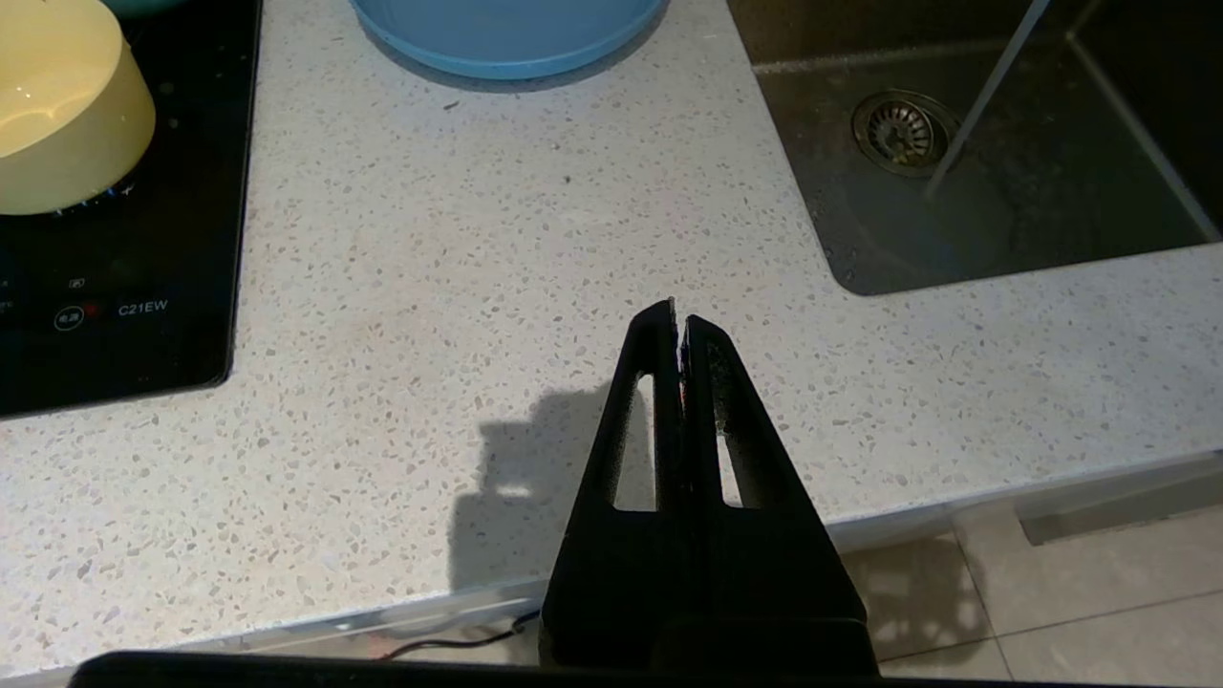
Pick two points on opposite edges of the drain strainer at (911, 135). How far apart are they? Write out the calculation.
True span ≈ 9.6 cm
Endpoints: (857, 108), (945, 152)
Span in pixels = sqrt((945 - 857)^2 + (152 - 108)^2) = 98 px
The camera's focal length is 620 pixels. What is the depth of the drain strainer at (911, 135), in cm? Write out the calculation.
Depth = focal length * true span / span in pixels = 620 * 9.6 / 98 = 60.7 cm
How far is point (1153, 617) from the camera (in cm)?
98.5
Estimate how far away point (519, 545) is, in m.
0.243
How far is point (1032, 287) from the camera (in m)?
0.304
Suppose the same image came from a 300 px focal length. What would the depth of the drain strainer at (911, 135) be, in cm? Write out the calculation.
Depth = focal length * true span / span in pixels = 300 * 9.6 / 98 = 29.4 cm
